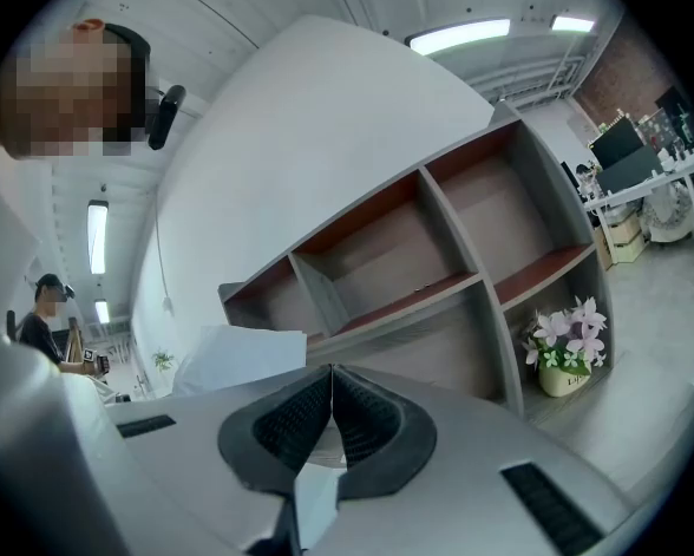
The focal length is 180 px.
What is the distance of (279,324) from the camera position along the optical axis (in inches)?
22.45

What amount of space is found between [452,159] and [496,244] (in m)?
0.212

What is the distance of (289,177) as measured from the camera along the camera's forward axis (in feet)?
1.732

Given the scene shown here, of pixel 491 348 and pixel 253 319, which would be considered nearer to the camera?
pixel 491 348

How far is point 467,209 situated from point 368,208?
9.35 inches

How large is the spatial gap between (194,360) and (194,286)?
849 millimetres

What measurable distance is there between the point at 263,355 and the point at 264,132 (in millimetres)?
812

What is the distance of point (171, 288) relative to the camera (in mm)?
947

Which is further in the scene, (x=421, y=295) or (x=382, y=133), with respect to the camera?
(x=382, y=133)

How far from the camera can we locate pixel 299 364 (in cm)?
24.2

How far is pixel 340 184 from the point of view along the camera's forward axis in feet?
1.535

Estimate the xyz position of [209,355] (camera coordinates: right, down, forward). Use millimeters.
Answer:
(-217, 124, 223)

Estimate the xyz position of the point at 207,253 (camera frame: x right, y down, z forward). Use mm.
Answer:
(-685, -125, 726)

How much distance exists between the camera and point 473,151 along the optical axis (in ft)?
0.918

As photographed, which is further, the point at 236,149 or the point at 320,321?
the point at 236,149

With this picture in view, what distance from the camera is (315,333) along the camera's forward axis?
0.518 m

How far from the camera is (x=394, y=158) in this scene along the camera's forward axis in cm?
41.2

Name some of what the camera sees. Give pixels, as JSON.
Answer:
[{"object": "sheet", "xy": [240, 357]}]
